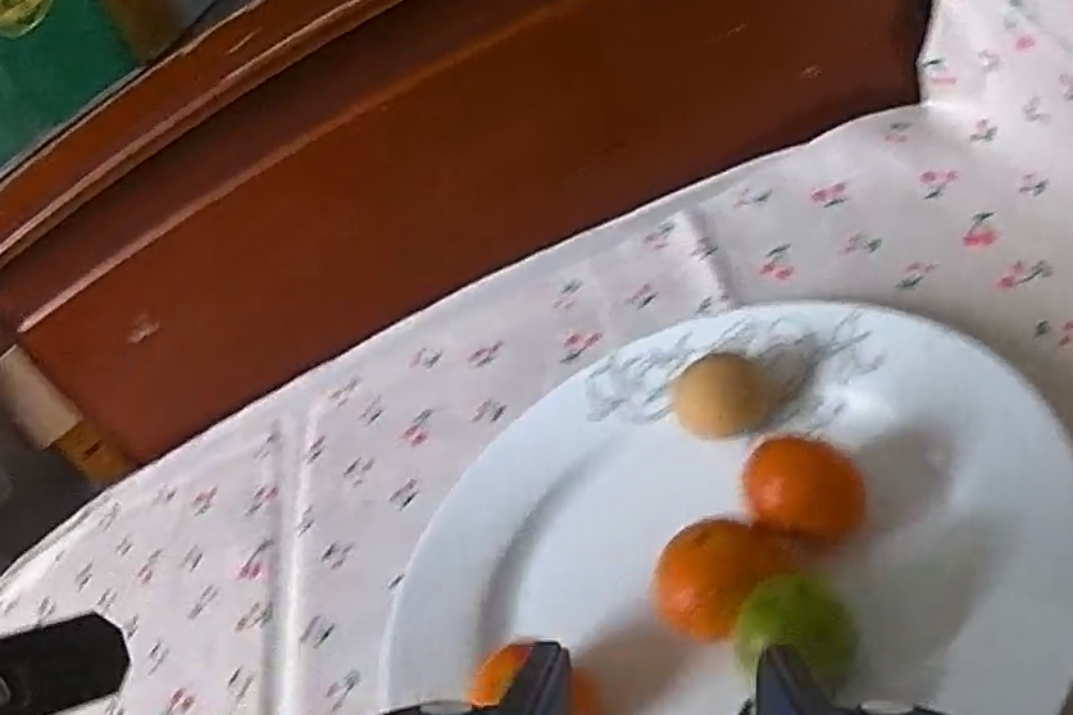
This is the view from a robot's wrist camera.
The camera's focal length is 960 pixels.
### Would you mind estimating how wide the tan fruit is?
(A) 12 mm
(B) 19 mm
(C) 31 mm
C

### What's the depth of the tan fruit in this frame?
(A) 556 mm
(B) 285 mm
B

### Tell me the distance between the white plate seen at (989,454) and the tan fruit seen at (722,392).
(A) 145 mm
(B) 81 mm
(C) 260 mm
B

